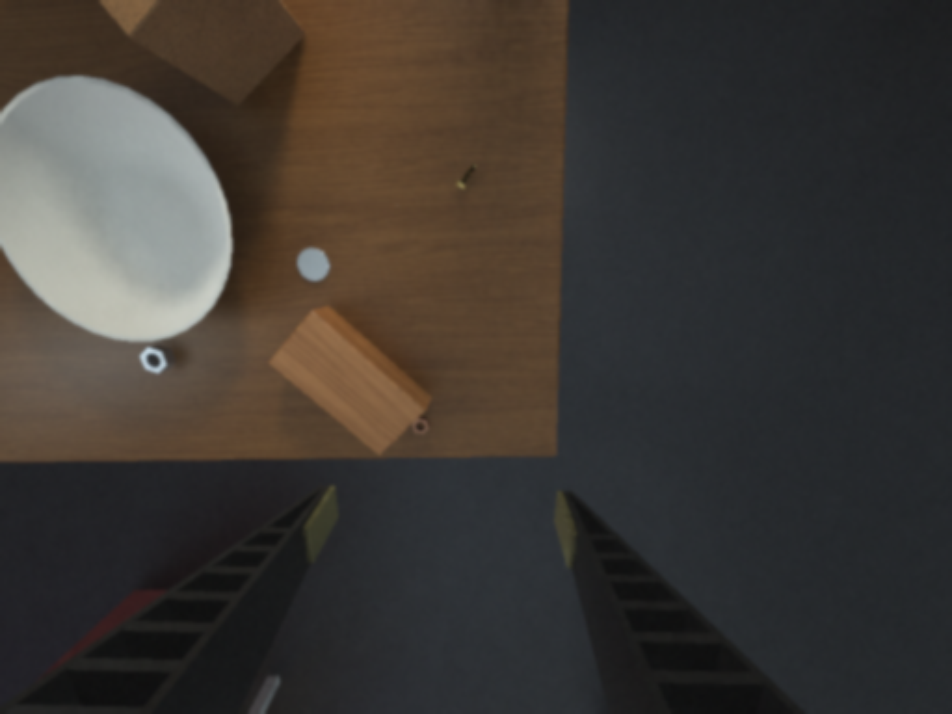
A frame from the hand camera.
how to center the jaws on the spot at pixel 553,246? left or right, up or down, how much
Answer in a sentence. The offset is 6.8 centimeters to the right and 9.3 centimeters up.
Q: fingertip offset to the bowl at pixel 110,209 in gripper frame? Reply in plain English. Roughly 27.0 centimeters to the left, 12.1 centimeters up and 18.2 centimeters forward.
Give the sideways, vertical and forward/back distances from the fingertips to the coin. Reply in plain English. 11.8 centimeters to the left, 7.9 centimeters up and 17.9 centimeters forward from the fingertips.
